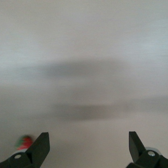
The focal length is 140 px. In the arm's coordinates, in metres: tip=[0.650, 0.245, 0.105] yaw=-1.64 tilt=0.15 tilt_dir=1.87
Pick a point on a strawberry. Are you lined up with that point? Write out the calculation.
Strawberry: at (24, 141)
Where the gripper would land: (99, 105)
Error right in the image ≈ -0.158 m
Error up in the image ≈ -0.080 m
Image right, in the arm's axes = (cos(yaw), sin(yaw)) = (cos(-1.64), sin(-1.64)) = (-0.069, -0.998)
Image up, in the arm's axes = (-sin(yaw), cos(yaw)) = (0.998, -0.069)
Move = error right * image right + error up * image up = -0.158 * (-0.069, -0.998) + (-0.080) * (0.998, -0.069) = (-0.069, 0.163) m
Target = tip + move = (0.650, 0.245) + (-0.069, 0.163) = (0.581, 0.408) m
Distance to move = sqrt((-0.069)^2 + 0.163^2) = 0.177 m
Lined up (within 0.02 m)? 0.177 >= 0.02, so no
